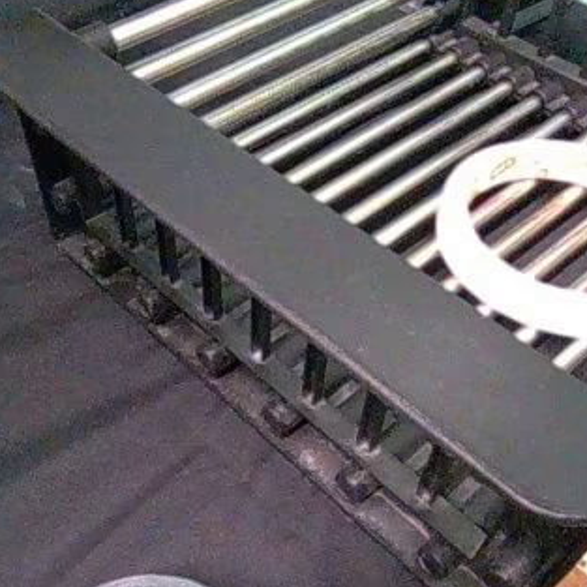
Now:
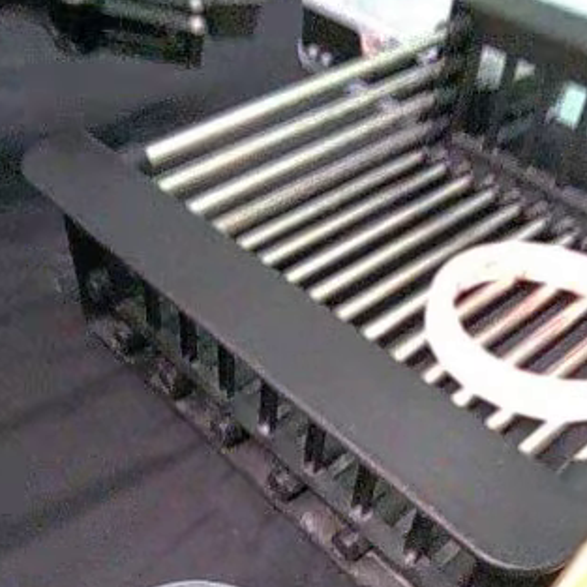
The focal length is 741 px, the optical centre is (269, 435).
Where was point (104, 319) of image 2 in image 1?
[74, 237]
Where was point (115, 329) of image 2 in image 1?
[86, 247]
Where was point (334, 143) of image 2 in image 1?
[330, 29]
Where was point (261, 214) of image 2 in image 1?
[252, 109]
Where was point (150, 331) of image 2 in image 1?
[126, 247]
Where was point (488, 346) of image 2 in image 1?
[507, 256]
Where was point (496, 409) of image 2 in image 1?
[519, 327]
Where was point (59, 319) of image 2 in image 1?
[23, 238]
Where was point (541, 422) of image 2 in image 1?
[569, 341]
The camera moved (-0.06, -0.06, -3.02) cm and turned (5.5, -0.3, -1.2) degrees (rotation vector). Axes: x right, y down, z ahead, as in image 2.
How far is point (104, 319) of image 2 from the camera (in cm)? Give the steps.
Match in image 1: (74, 237)
Lens distortion: small
Corrected for the turn = (74, 237) rotated by (-5.5, 0.3, 1.2) degrees = (86, 308)
Parallax in x = 86 − 104 = -18 px
Pixels from centre = 86 − 269 = -183 px
Depth = (focal length × move right − pixels from centre × move ahead) ÷ parallax = (741 × (-0.06) − (-183) × (-3.02)) ÷ (-18) = (-44.46 − 552.66) ÷ (-18) = -597.12 ÷ (-18) = 33.2 cm
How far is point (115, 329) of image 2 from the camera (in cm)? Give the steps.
Match in image 1: (86, 247)
Lens distortion: small
Corrected for the turn = (86, 247) rotated by (-5.5, 0.3, 1.2) degrees = (97, 318)
Parallax in x = 97 − 115 = -18 px
Pixels from centre = 97 − 269 = -172 px
Depth = (focal length × move right − pixels from centre × move ahead) ÷ parallax = (741 × (-0.06) − (-172) × (-3.02)) ÷ (-18) = (-44.46 − 519.44) ÷ (-18) = -563.9 ÷ (-18) = 31.3 cm
